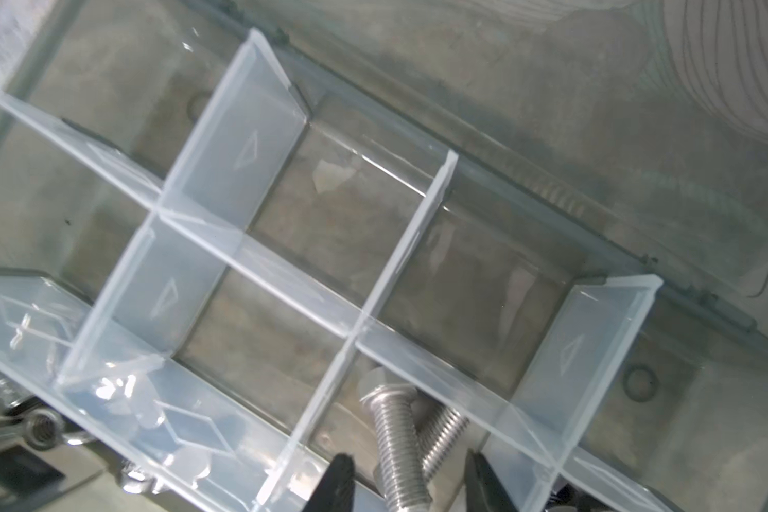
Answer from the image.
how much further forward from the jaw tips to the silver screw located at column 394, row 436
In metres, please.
0.021
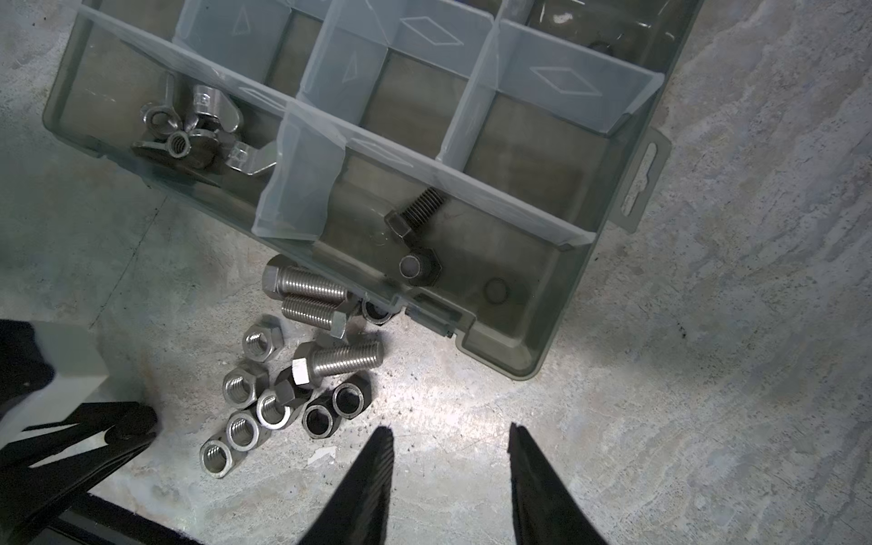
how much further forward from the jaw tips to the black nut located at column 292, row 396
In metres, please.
0.070
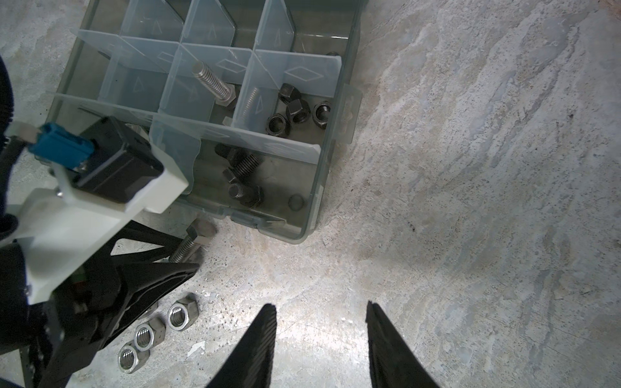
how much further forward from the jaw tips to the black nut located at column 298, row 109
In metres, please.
0.147
